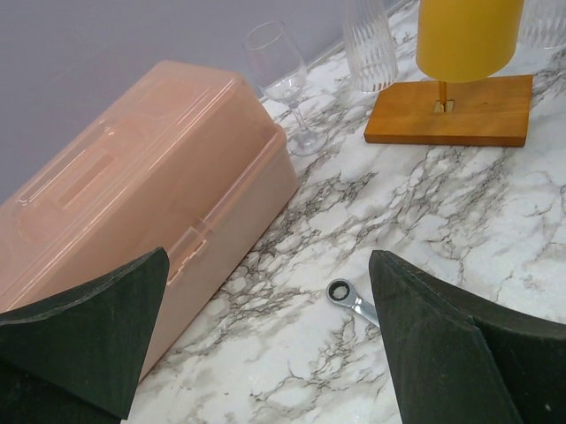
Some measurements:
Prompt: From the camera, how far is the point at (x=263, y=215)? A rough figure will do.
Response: 0.49 m

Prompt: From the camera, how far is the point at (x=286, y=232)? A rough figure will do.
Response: 0.51 m

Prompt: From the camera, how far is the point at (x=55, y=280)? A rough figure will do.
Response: 0.33 m

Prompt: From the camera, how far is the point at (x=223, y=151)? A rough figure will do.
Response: 0.41 m

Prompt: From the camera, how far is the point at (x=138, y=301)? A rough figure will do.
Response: 0.12 m

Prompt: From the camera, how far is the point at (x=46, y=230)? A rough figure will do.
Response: 0.36 m

